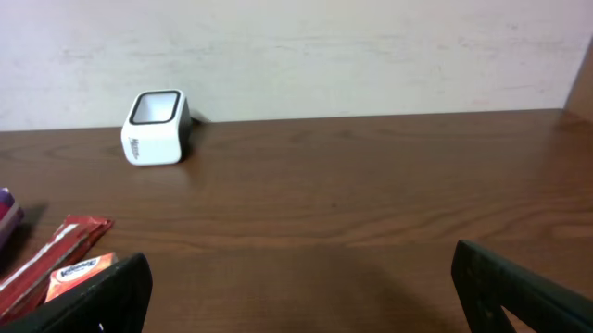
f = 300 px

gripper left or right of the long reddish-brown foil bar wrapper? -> right
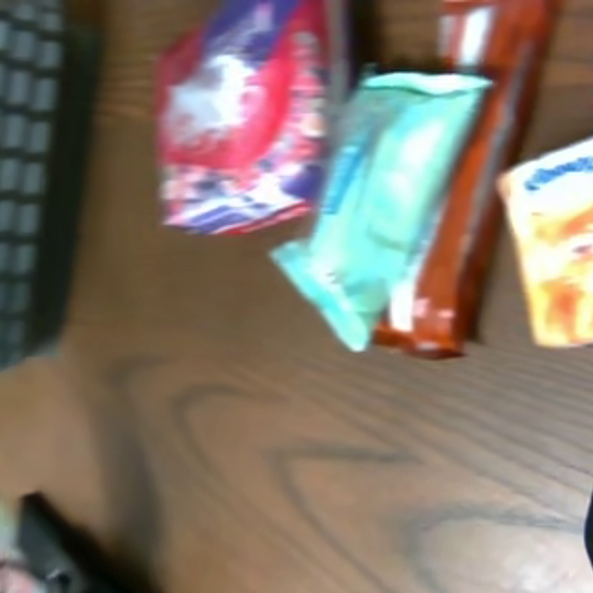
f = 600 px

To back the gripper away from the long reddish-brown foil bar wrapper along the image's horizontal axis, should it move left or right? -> left
